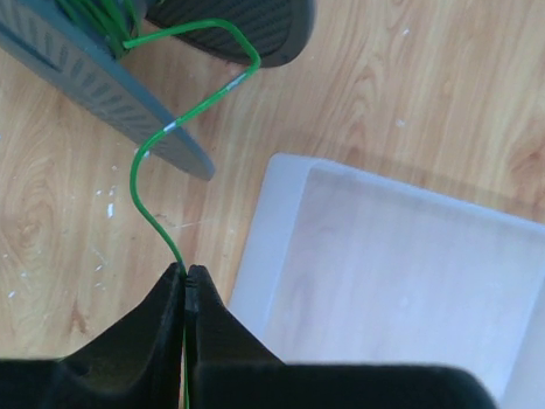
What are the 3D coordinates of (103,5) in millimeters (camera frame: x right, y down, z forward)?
(-57, -67, 164)

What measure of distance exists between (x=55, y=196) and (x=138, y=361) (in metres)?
0.24

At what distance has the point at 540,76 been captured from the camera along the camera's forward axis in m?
0.44

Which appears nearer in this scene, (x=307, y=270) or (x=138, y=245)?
(x=138, y=245)

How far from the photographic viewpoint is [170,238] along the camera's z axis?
30.2 centimetres

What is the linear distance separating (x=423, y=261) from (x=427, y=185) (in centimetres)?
6.1

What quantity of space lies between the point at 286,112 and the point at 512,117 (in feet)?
0.66

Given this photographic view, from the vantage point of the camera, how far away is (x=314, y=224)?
0.37 metres

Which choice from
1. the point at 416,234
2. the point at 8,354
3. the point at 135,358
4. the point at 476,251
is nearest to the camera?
the point at 135,358

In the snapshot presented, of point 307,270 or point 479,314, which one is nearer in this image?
point 307,270

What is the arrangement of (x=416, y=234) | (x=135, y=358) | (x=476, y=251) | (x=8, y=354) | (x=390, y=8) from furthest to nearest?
1. (x=476, y=251)
2. (x=416, y=234)
3. (x=390, y=8)
4. (x=8, y=354)
5. (x=135, y=358)

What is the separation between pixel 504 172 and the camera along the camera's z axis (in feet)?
1.44

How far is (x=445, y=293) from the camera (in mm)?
432

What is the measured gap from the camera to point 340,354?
0.40m

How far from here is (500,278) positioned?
1.487 feet

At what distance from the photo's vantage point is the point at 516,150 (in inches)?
17.27

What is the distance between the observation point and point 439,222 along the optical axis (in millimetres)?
417

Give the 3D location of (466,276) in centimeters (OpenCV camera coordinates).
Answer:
(15.9, 6.0, 43.8)

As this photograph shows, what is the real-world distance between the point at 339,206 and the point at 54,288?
206mm

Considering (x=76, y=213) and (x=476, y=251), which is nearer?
(x=76, y=213)

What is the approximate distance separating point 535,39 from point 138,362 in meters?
0.45

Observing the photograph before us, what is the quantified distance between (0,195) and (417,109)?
0.30 meters

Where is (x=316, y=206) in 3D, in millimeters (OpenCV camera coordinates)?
(31, 1, 368)
